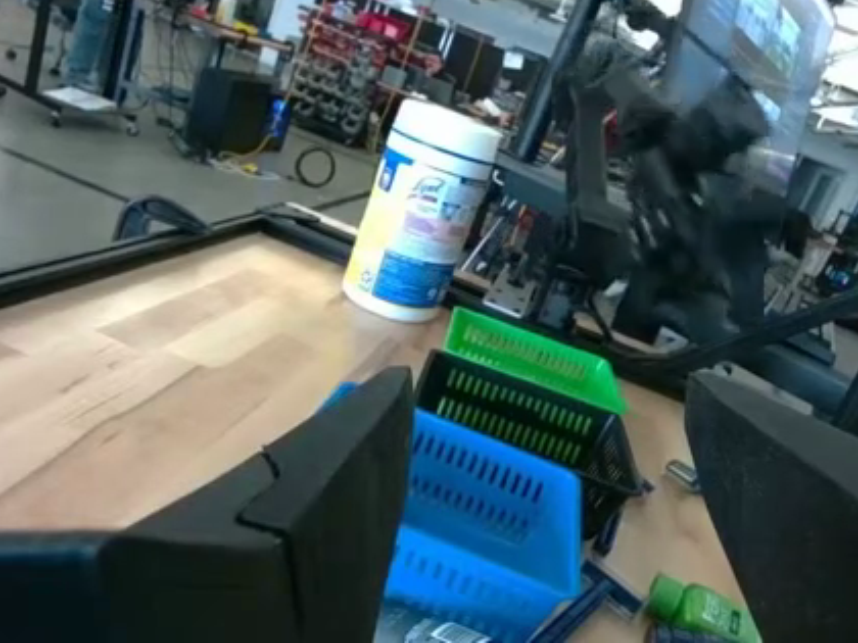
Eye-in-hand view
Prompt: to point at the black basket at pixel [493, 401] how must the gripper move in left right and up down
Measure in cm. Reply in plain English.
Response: You'd go 1.0 centimeters left and 18.1 centimeters down.

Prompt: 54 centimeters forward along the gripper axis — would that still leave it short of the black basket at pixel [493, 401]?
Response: no

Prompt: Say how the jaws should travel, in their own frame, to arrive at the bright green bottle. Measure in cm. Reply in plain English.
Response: 10.1 centimeters right, 24.7 centimeters down and 19.4 centimeters forward, relative to the hand.

